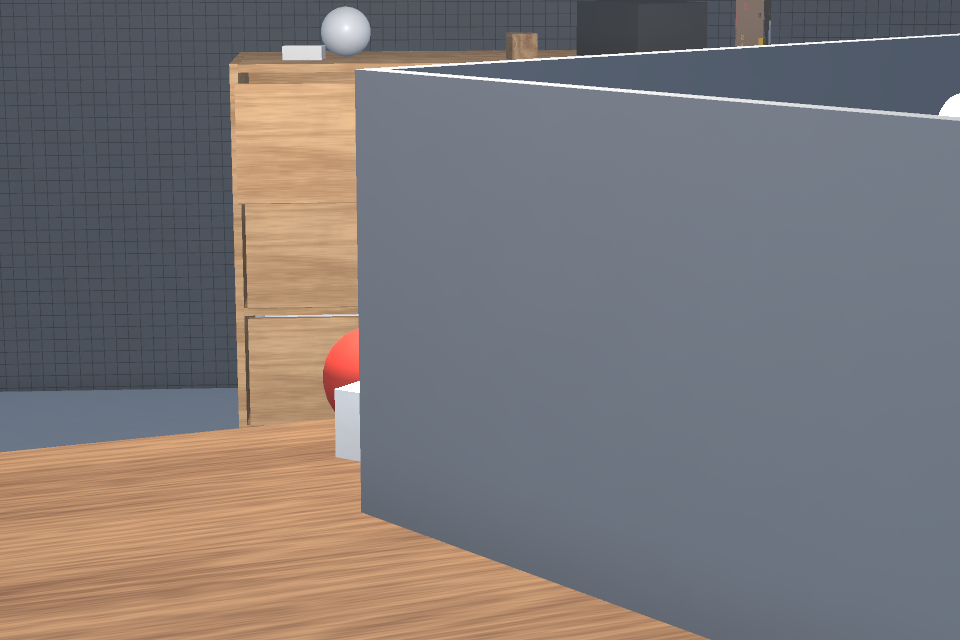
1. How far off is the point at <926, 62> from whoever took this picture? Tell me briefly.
About 119.8cm.
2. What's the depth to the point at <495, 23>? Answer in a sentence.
I'd estimate 408.6cm.
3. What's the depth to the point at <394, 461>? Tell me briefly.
About 94.3cm.
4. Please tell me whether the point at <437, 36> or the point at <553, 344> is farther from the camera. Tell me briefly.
the point at <437, 36>
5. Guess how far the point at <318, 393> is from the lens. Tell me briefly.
255.7cm.
